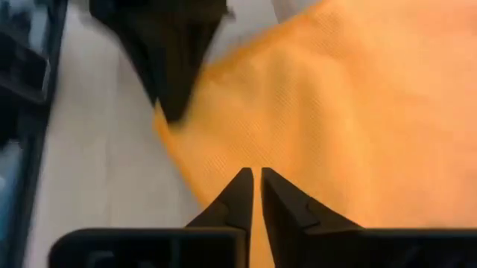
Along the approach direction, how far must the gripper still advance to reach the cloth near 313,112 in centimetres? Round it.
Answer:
5 centimeters.
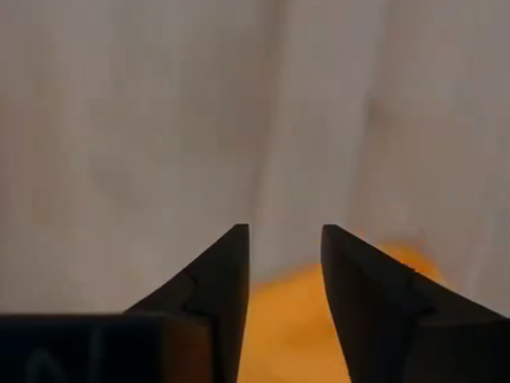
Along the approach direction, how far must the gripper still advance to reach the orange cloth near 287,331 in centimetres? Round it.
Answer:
8 centimeters.
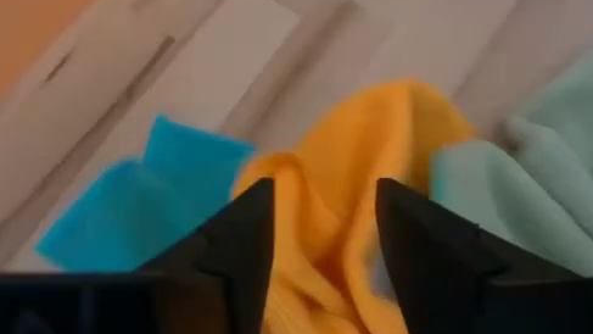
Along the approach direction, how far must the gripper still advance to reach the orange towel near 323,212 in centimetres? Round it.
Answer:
5 centimeters.
